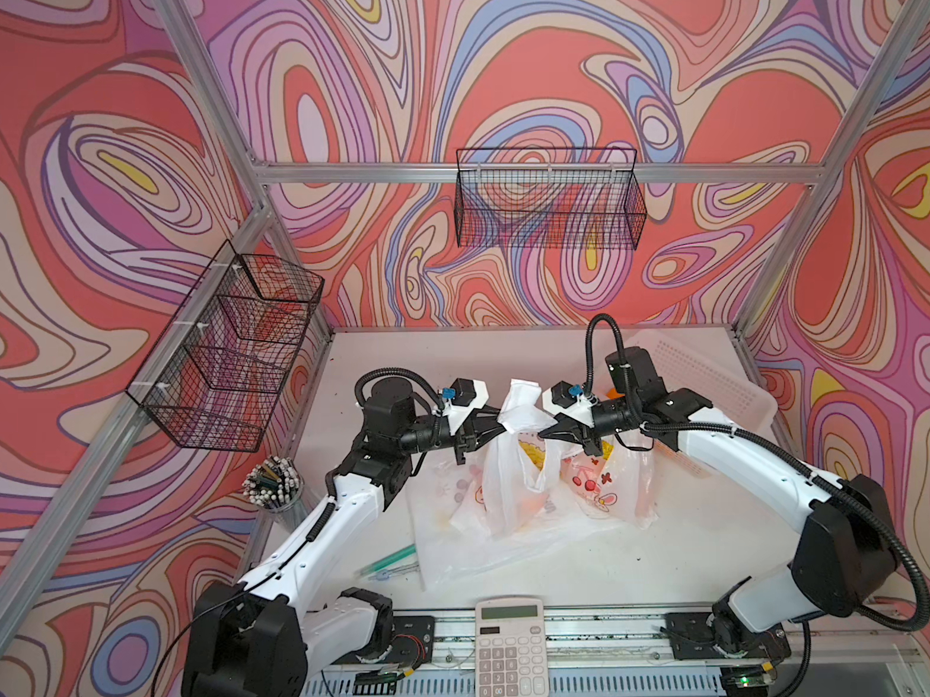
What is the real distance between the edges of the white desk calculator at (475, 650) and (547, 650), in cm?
11.9
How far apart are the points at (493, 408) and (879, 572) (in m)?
0.501
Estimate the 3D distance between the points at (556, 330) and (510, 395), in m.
0.614
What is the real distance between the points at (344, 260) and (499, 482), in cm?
70.2
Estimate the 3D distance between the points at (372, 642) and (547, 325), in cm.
87.3
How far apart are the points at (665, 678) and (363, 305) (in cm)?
107.3
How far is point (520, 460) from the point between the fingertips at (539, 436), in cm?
5.3
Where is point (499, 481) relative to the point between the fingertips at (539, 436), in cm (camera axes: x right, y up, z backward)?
-7.0, -7.9, 0.1
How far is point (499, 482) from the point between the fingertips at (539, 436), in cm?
10.7
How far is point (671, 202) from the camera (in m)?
0.997
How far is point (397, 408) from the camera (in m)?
0.588
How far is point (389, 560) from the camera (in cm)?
82.6
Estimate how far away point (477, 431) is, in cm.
65.6
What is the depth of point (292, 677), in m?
0.422
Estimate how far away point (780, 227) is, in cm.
103.4
